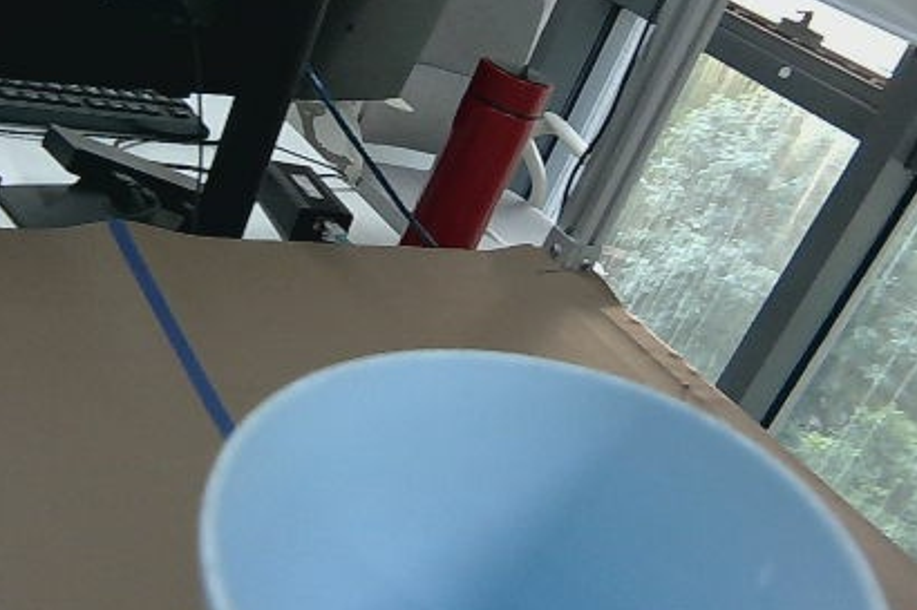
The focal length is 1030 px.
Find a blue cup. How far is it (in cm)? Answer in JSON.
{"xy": [441, 526], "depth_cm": 17.5}
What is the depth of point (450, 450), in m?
0.175
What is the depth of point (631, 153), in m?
0.766
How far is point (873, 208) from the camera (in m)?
1.953
